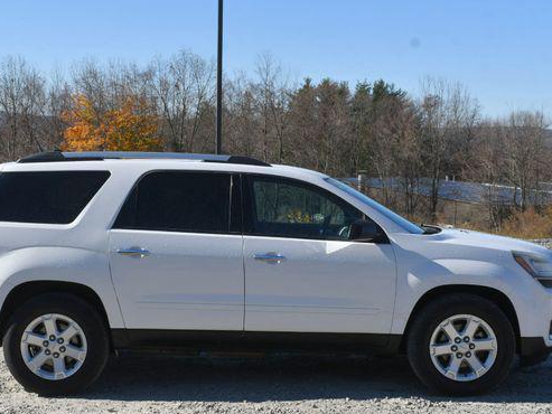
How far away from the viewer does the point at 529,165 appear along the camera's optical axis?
113 ft

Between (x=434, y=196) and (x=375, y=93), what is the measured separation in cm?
1883

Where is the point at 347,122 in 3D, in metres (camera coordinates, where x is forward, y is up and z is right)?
(38.91, 4.13, 3.50)

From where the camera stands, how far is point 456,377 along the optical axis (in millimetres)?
6101

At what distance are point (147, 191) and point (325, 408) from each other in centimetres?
216

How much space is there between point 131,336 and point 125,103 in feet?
89.1

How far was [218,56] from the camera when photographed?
51.0ft

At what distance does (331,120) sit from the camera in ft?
126

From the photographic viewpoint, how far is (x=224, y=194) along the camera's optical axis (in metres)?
6.26

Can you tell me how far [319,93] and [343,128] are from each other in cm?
355

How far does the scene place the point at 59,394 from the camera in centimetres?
595

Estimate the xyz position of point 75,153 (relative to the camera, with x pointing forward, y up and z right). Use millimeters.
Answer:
(6553, 444, -1672)

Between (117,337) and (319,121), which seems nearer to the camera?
(117,337)

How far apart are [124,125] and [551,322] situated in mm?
25636

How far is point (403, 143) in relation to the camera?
125 ft

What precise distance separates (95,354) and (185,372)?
3.95 feet

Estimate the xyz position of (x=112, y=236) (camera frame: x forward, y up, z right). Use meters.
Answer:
(6.02, -0.23, -1.25)

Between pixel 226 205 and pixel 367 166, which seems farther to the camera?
pixel 367 166

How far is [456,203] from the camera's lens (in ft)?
120

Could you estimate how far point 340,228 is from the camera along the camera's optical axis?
624 cm

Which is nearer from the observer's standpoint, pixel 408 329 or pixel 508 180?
pixel 408 329
